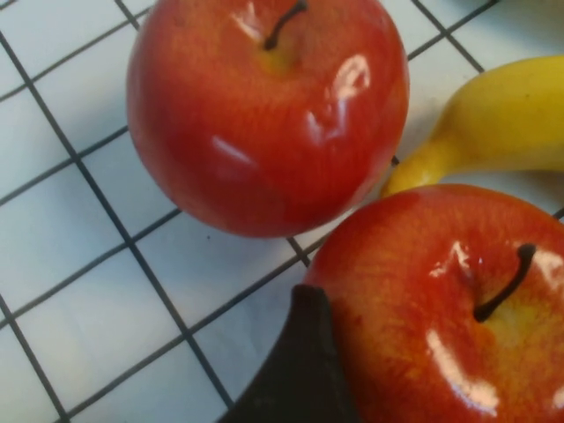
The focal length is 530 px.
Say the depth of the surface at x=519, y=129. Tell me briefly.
The surface at x=519, y=129 has a depth from the camera of 6.3 inches.
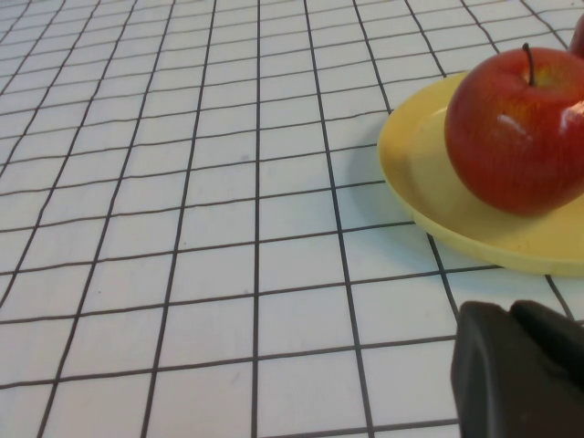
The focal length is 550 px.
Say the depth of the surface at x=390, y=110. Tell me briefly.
The surface at x=390, y=110 has a depth from the camera of 15.9 inches.
